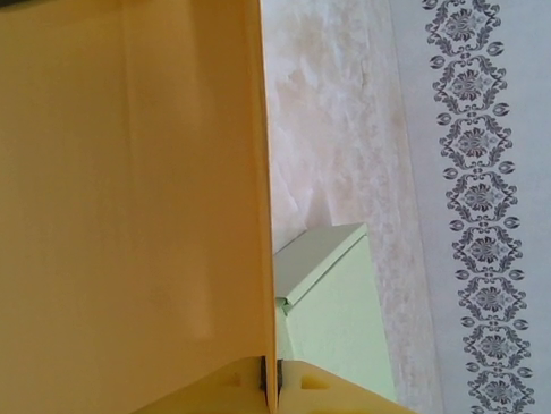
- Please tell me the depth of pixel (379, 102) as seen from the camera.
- about 17.0 in
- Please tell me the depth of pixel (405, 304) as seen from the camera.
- about 18.0 in
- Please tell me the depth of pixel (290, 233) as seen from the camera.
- about 11.0 in
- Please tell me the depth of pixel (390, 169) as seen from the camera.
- about 17.6 in
